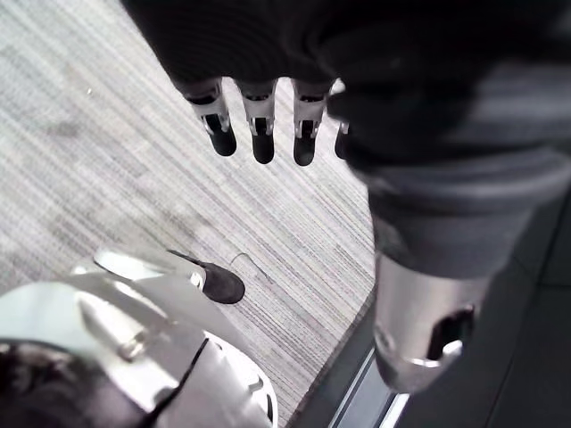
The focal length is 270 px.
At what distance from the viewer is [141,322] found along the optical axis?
13.1cm

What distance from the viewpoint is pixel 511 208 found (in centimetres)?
5.4

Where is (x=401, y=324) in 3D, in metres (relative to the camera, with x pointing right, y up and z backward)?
(0.031, -0.029, -0.078)

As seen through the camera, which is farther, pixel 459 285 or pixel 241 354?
pixel 241 354

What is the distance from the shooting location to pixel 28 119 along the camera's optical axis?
502mm

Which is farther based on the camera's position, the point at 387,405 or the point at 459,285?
the point at 387,405

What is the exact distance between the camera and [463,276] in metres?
0.064

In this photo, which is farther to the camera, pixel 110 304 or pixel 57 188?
pixel 57 188

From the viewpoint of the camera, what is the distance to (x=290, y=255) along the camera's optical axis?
0.645 m

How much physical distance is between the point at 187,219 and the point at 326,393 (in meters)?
0.470

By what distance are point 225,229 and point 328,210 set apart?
271mm

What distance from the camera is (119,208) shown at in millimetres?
532

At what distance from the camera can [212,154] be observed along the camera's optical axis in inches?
24.37

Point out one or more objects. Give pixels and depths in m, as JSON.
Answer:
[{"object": "floor", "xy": [117, 177], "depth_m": 0.540}]

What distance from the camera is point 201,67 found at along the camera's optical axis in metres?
0.088

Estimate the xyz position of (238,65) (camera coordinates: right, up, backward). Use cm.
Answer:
(-1.7, 4.9, -8.4)

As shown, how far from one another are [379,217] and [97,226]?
595 millimetres

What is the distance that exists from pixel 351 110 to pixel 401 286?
0.153 ft
